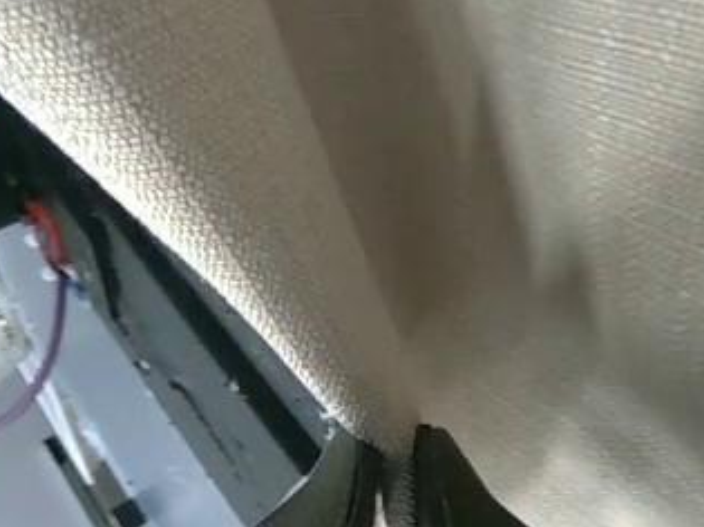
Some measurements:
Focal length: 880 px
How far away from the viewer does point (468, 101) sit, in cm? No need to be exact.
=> Close to 14 cm.
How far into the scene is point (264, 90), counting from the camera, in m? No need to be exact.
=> Maybe 0.14 m.
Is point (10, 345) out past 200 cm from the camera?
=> nope
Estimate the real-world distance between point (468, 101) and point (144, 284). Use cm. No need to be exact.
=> About 26 cm, straight-line.
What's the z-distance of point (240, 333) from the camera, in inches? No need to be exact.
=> Around 12 in.
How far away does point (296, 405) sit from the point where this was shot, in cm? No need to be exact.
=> Roughly 29 cm from the viewpoint.
